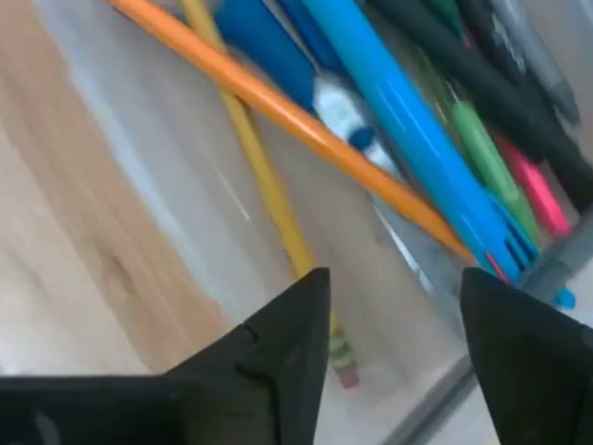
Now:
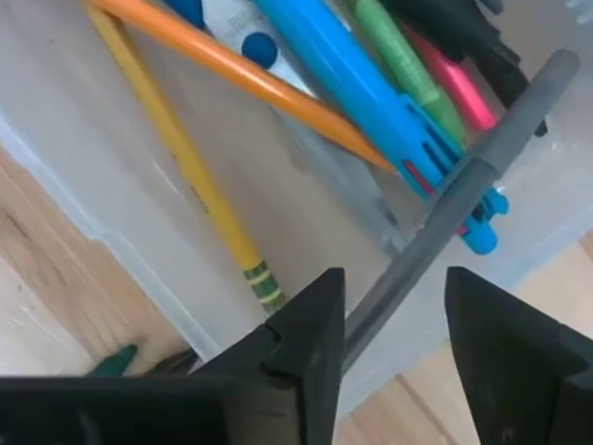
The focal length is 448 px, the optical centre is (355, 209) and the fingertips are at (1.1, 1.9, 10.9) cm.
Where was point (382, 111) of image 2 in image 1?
[465, 200]
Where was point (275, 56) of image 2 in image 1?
[376, 147]
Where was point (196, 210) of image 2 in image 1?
[286, 273]
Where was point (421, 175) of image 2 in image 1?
[499, 267]
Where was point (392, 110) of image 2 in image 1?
[474, 200]
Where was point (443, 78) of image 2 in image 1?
[523, 181]
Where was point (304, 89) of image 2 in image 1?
[396, 176]
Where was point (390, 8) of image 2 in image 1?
[482, 115]
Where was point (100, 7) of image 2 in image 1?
[231, 92]
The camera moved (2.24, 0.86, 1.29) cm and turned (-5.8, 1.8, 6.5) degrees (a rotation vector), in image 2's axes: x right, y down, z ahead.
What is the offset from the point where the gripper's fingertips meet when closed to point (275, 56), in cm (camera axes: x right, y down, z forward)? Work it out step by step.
Same point in image 1: (376, 147)
Lens distortion: small
Corrected for the turn = (376, 147) rotated by (5.8, -1.8, -6.5) degrees = (352, 99)
Parallax in x = 352 - 275 = 77 px
Pixels from centre = 352 - 355 = -3 px
Depth = (focal length × move right - pixels from centre × move ahead) / parallax = (448 × 2.24 - (-3) × 1.29) / 77 = (1003.52 - (-3.87)) / 77 = 1007.39 / 77 = 13.1 cm
Right of the camera = (x - centre x) × depth / focal length = (275 - 355) × 13.1 / 448 = -2.3 cm
Down from the camera = (y - centre y) × depth / focal length = (56 - 209) × 13.1 / 448 = -4.5 cm
Offset = (right, down, depth) - fingertips = (-2.3, -4.5, 13.1) - (1.1, 1.9, 10.9) = (-3.4, -6.4, 2.2) cm
Between the fingers? no
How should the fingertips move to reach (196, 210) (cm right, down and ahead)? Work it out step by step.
Same point in image 1: (286, 273)
Lens distortion: small
Corrected for the turn = (286, 273) rotated by (5.8, -1.8, -6.5) degrees = (277, 236)
Parallax in x = 277 - 196 = 81 px
Pixels from centre = 277 - 355 = -78 px
Depth = (focal length × move right - pixels from centre × move ahead) / parallax = (448 × 2.24 - (-78) × 1.29) / 81 = (1003.52 - (-100.62)) / 81 = 1104.14 / 81 = 13.6 cm
Right of the camera = (x - centre x) × depth / focal length = (196 - 355) × 13.6 / 448 = -4.8 cm
Down from the camera = (y - centre y) × depth / focal length = (210 - 209) × 13.6 / 448 = 0.0 cm
Offset = (right, down, depth) - fingertips = (-4.8, 0.0, 13.6) - (1.1, 1.9, 10.9) = (-5.9, -1.9, 2.7) cm
Between the fingers? no
